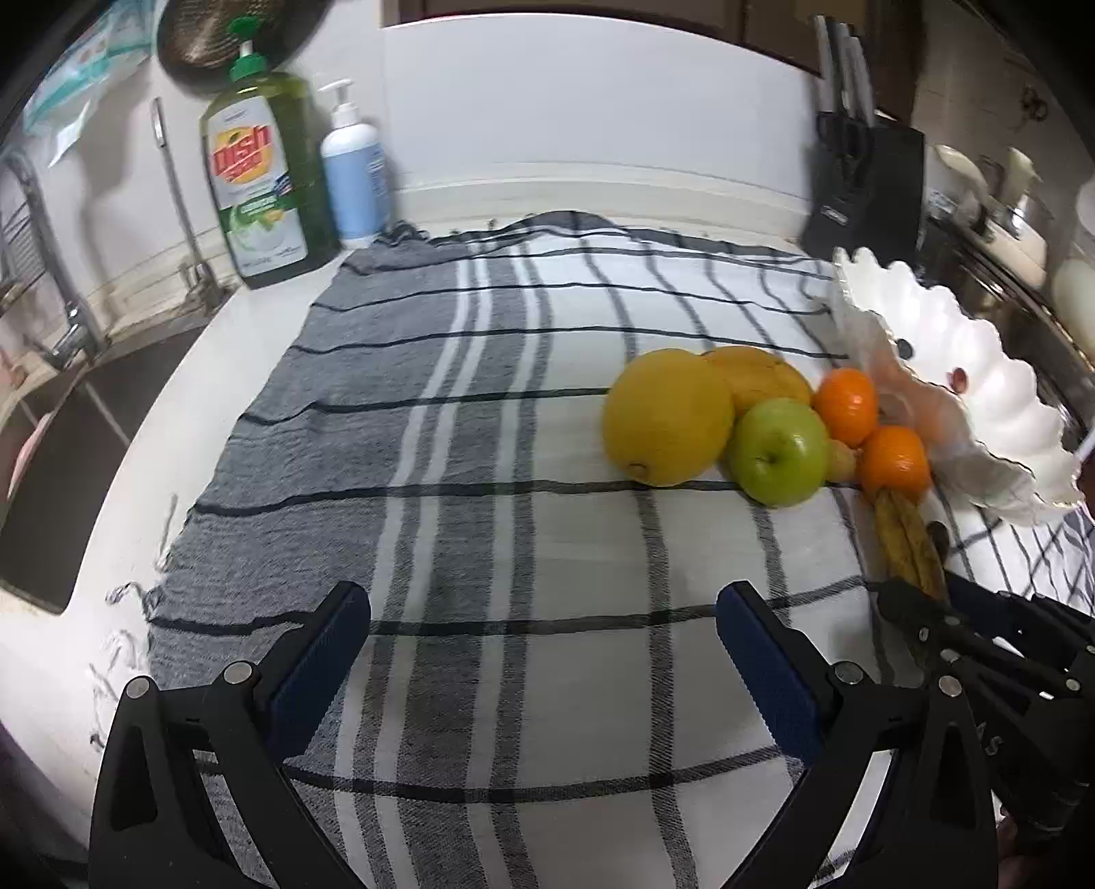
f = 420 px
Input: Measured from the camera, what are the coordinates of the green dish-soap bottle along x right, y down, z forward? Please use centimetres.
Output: [-24.5, -26.1, 24.0]
